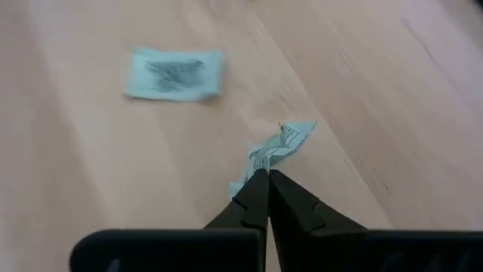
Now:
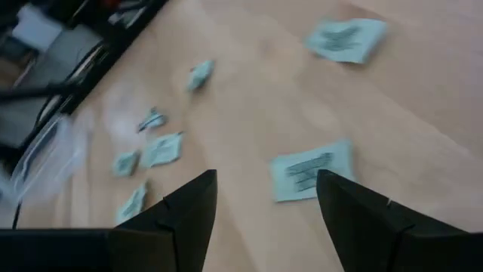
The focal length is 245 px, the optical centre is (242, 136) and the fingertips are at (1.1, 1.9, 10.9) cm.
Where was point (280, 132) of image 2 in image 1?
[151, 24]
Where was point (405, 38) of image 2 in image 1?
out of view
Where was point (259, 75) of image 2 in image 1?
out of view
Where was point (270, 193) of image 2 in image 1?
[122, 85]
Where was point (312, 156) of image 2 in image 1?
[180, 58]
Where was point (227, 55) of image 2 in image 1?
out of view
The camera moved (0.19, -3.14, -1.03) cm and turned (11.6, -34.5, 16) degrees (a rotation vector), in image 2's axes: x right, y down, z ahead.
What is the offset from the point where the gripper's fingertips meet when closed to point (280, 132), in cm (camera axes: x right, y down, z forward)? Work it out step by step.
In image 1: (151, 24)
Lens distortion: small
With the camera's turn undone = (151, 24) rotated by (-11.6, 34.5, -16) degrees = (285, 91)
Disparity in y = 91 - 132 = -41 px
Pixels from centre = 91 - 136 = -45 px
Depth = (focal length × move down - pixels from centre × move ahead) / disparity = (245 × (-3.14) - (-45) × (-1.03)) / (-41) = (-769.3 - 46.35) / (-41) = -815.65 / (-41) = 19.9 cm
Right of the camera = (x - centre x) × depth / focal length = (280 - 242) × 19.9 / 245 = 3.1 cm
Down from the camera = (y - centre y) × depth / focal length = (132 - 136) × 19.9 / 245 = -0.3 cm
Offset = (right, down, depth) - fingertips = (3.1, -0.3, 19.9) - (1.1, 1.9, 10.9) = (2.0, -2.2, 9.0) cm
Between the fingers? no
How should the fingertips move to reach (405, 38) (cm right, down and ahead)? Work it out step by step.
In image 1: out of view, so can't triangulate
Depth by eye ≈ 16.4 cm
Right of the camera ≈ 11.0 cm
Down from the camera ≈ -6.7 cm
Offset = (right, down, depth) - fingertips = (11.0, -6.7, 16.4) - (1.1, 1.9, 10.9) = (9.9, -8.6, 5.5) cm
Between the fingers? no
